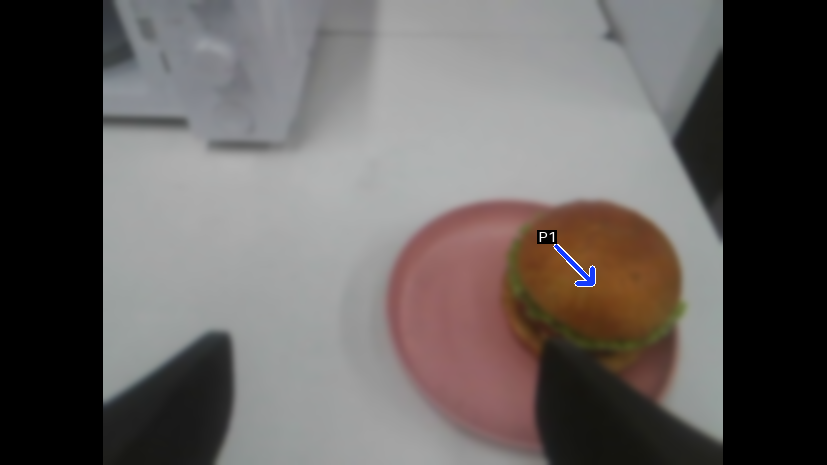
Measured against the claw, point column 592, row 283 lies right.
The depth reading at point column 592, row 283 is 31 cm.
